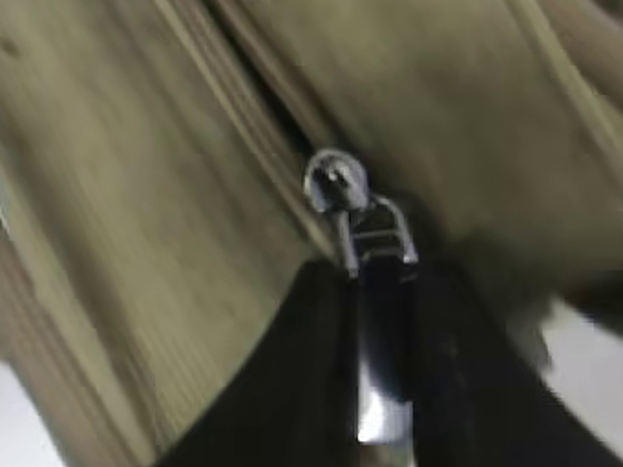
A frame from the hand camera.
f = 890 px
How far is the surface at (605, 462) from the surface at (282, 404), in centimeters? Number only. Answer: 3.0
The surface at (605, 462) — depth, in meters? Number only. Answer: 0.074
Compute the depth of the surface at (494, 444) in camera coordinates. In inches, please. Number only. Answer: 3.1
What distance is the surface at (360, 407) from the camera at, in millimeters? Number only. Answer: 114
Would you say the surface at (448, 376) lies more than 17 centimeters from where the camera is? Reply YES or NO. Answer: NO
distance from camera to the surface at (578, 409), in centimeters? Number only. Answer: 31.7
